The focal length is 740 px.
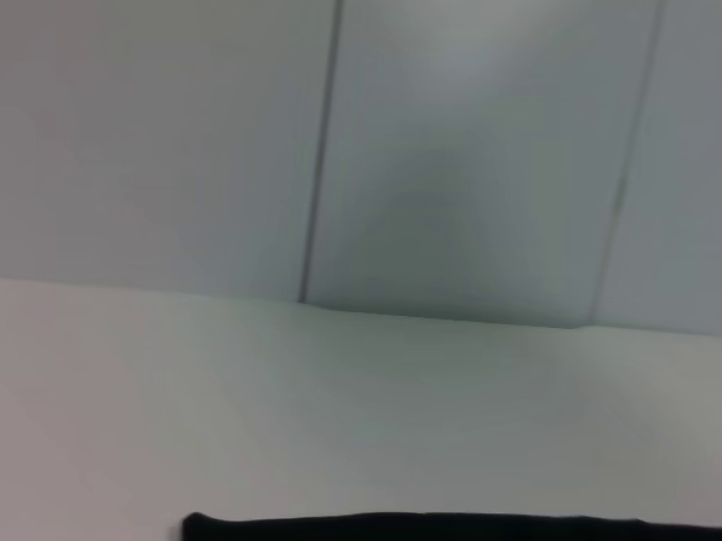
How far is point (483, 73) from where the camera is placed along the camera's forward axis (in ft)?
2.82

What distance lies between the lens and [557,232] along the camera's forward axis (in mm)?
941

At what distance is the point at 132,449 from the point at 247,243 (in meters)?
0.39

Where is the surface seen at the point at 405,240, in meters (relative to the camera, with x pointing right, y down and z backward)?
(0.054, -0.037, -0.895)

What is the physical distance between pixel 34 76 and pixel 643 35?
2.254 ft

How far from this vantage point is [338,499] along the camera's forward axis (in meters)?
0.47

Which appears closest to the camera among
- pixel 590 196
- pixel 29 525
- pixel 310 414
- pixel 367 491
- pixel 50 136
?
pixel 29 525

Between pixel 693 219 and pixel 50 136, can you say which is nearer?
pixel 50 136

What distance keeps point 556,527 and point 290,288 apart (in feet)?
1.57

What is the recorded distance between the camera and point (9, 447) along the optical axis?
0.47 meters

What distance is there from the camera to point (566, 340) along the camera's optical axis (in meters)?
0.91

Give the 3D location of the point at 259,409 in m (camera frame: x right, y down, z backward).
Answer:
(-0.080, 0.110, -0.581)

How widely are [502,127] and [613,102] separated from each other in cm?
14.6

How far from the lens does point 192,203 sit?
0.83m

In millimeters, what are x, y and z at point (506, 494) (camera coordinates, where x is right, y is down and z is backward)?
(101, 155, -510)

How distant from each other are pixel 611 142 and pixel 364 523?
2.136 feet

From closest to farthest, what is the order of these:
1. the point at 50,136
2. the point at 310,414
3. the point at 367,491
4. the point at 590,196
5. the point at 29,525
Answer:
the point at 29,525 → the point at 367,491 → the point at 310,414 → the point at 50,136 → the point at 590,196

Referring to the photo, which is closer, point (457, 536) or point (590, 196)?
point (457, 536)

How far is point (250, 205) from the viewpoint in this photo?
33.10 inches

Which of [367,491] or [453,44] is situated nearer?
[367,491]

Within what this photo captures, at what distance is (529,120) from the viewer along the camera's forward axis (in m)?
0.89

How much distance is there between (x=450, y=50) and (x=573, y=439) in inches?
18.04

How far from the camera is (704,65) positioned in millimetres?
924
